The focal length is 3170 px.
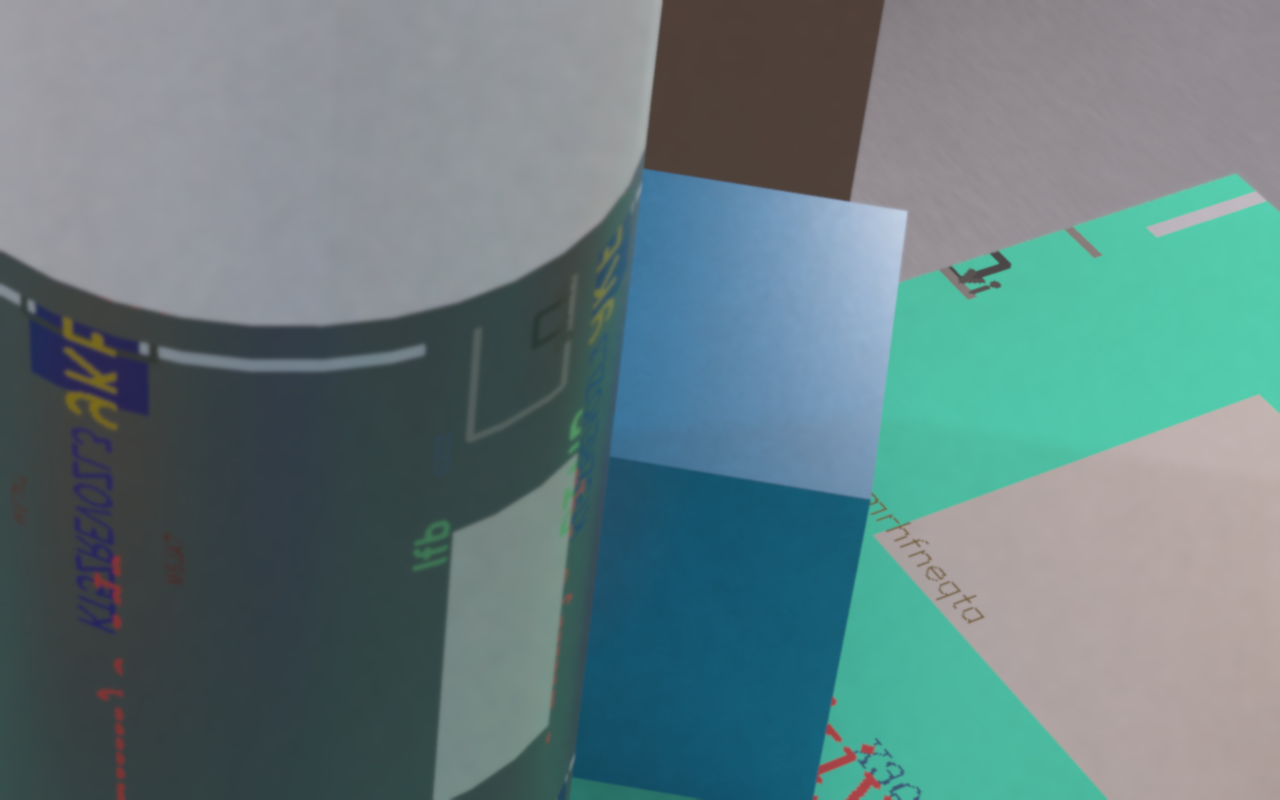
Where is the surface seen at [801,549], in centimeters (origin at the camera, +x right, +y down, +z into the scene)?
(2.2, 2.0, 42.3)

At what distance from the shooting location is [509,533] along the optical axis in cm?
32.9

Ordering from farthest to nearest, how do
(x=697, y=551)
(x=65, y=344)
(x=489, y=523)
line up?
(x=697, y=551) > (x=489, y=523) > (x=65, y=344)

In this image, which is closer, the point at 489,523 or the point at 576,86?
the point at 576,86

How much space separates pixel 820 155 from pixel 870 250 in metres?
0.261

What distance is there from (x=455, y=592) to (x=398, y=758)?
24 millimetres

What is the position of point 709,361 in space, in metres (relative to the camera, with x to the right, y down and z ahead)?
(0.009, -0.005, 0.433)

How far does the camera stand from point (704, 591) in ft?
1.411

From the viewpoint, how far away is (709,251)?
451 mm

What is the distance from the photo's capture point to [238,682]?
0.328 metres

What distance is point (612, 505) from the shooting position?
0.422 m

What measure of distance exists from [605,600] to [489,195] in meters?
0.147

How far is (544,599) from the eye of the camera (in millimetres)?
343

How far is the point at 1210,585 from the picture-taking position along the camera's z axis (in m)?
0.501

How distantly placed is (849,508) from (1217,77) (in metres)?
1.826

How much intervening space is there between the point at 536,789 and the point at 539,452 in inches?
2.27

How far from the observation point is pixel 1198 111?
84.89 inches

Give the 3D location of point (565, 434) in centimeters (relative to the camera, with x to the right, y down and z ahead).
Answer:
(-0.8, 0.4, 32.8)

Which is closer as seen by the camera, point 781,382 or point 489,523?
point 489,523

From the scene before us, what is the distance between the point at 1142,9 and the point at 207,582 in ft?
6.523

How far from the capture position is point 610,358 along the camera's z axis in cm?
33.3

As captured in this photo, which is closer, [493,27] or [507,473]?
[493,27]

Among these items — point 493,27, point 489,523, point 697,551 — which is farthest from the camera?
point 697,551
